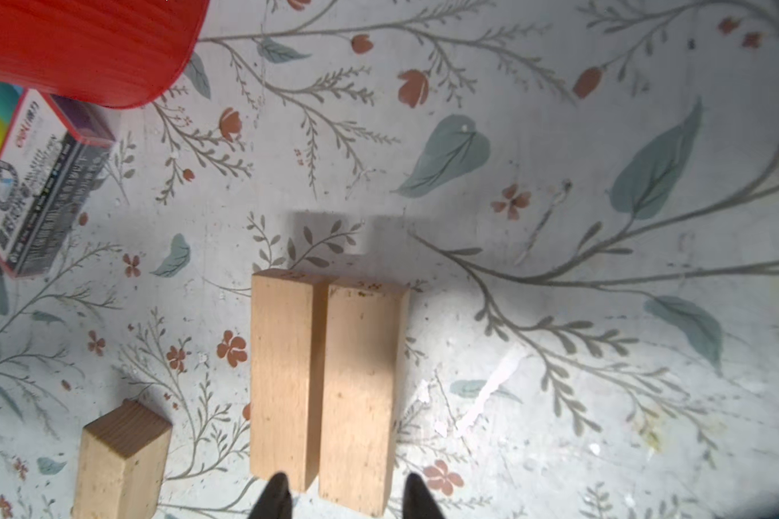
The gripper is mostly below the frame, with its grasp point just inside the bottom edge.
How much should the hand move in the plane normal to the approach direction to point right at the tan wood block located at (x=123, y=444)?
left 10.5 cm; down 6.4 cm
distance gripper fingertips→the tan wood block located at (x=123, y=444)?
14.2 cm
